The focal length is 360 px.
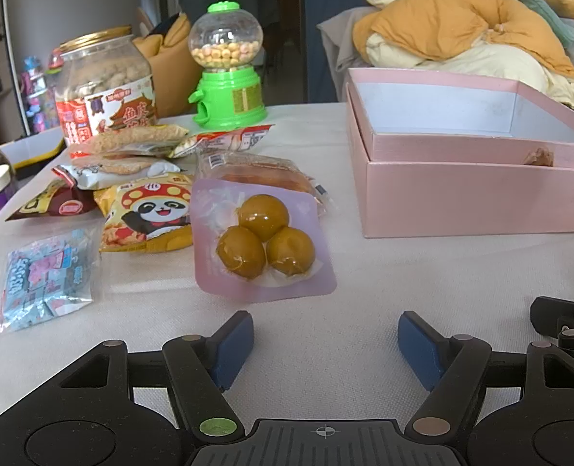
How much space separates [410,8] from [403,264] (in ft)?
3.218

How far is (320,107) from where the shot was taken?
0.443m

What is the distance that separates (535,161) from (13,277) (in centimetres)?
33.0

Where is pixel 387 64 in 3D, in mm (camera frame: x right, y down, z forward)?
(289, -506, 970)

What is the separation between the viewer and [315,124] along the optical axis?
1.265ft

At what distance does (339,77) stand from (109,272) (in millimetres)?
1368

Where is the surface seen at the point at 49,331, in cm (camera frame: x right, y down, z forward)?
(-13.5, 5.4, 16.6)

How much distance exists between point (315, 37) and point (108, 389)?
160.8 cm

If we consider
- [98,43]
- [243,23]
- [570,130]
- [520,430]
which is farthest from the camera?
[243,23]

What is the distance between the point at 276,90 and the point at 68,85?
2468mm

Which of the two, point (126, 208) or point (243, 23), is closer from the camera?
point (126, 208)

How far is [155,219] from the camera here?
0.207m

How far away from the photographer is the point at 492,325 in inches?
5.91

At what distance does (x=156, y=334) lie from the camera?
6.50 inches

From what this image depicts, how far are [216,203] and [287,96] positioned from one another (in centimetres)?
238.9

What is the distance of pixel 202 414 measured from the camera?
6.5 centimetres

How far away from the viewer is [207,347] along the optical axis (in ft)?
0.328

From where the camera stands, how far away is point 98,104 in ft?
1.031

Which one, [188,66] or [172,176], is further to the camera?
[188,66]

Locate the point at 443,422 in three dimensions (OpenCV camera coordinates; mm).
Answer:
(29, 37, 58)

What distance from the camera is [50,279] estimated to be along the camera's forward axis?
0.593 feet

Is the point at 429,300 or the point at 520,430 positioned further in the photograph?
the point at 429,300

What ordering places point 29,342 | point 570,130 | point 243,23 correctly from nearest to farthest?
point 29,342 < point 570,130 < point 243,23
